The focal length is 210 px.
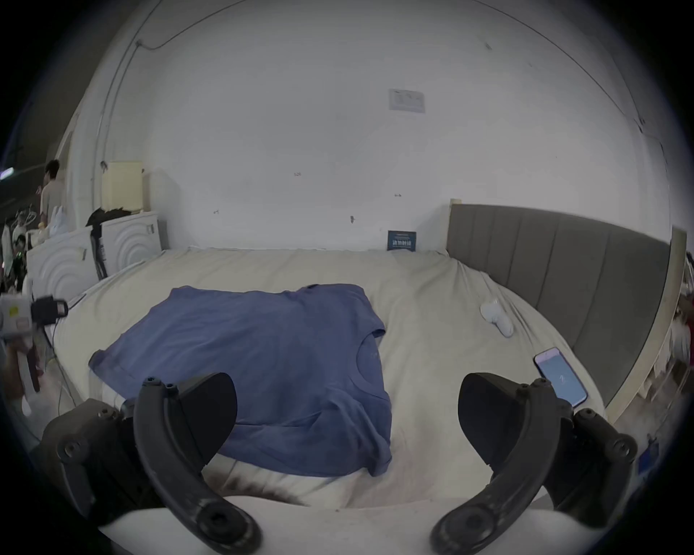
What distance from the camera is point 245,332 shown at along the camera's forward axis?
0.406 meters

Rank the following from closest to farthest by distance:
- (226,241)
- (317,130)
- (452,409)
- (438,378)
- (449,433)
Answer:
(449,433), (452,409), (438,378), (317,130), (226,241)

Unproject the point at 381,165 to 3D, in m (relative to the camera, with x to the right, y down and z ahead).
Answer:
(0.205, -0.662, 1.084)

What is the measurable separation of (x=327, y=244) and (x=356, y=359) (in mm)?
1008

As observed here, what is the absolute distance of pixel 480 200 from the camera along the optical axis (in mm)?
1087

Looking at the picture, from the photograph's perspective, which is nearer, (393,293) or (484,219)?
(393,293)

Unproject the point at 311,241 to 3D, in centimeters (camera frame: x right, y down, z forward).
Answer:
(-22.6, -23.3, 127.8)

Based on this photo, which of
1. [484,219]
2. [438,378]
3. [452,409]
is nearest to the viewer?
[452,409]

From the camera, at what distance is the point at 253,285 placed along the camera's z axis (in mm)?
639

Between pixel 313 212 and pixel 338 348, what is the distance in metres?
1.016

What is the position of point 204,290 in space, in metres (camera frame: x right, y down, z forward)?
(-0.473, 0.041, 0.575)

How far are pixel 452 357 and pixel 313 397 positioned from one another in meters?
0.265

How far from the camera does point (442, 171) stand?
1.056 metres

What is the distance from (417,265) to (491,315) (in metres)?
0.455

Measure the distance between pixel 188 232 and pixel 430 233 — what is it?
1818mm

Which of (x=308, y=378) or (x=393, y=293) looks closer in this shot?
(x=308, y=378)

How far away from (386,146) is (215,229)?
1301 millimetres

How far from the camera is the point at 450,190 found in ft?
3.575

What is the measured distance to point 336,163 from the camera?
1.101m

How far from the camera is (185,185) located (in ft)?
3.893

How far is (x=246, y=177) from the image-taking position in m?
1.158

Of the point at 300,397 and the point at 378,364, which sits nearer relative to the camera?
the point at 300,397

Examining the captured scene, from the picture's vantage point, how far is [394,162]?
1.070 meters
